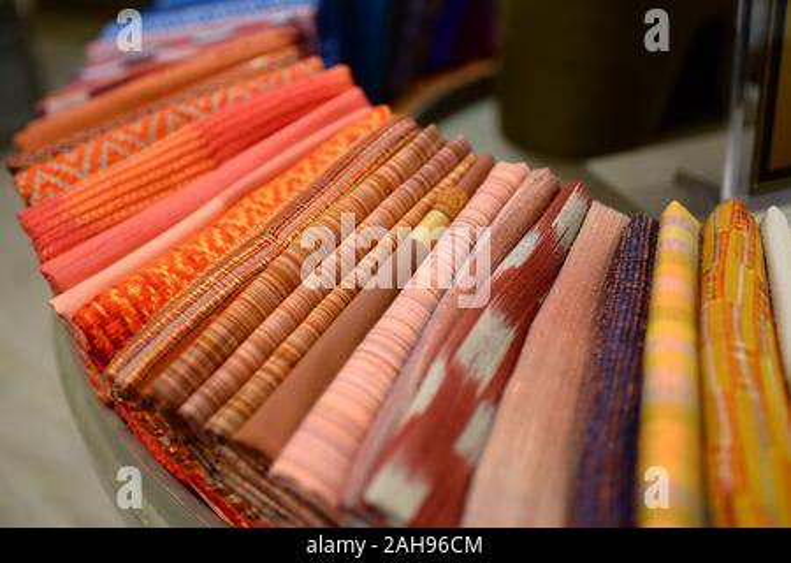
End to end, the orange woven fabric @ x=171, y=162 spans about 0.25 metres.
Seen from the camera, of the orange woven fabric @ x=171, y=162 and the striped woven textile @ x=384, y=358 the further one is the orange woven fabric.
